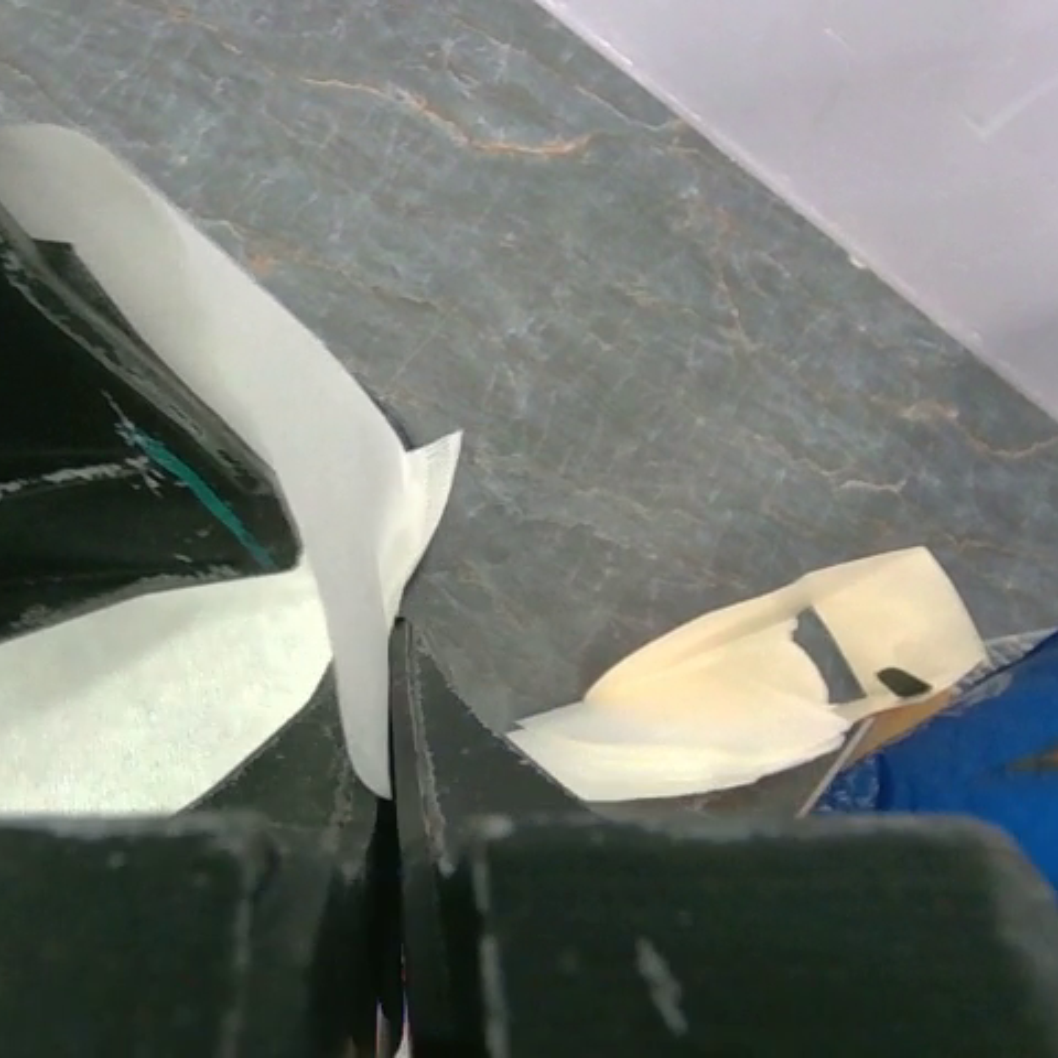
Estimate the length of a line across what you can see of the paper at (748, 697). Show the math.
Real span ≈ 7.2 cm
Endpoints: (714, 611), (777, 771)
Span in the image = √((777 - 714)² + (771 - 611)²) = 172 px
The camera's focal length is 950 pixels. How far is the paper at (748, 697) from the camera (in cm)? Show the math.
Distance from the camera = focal length × real span / span in the image = 950 × 7.2 / 172 = 39.8 cm
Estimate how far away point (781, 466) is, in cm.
54.4
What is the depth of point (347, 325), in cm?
54.0
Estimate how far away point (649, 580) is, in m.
0.518
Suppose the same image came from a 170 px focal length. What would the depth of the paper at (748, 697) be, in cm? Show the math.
Distance from the camera = focal length × real span / span in the image = 170 × 7.2 / 172 = 7.1 cm
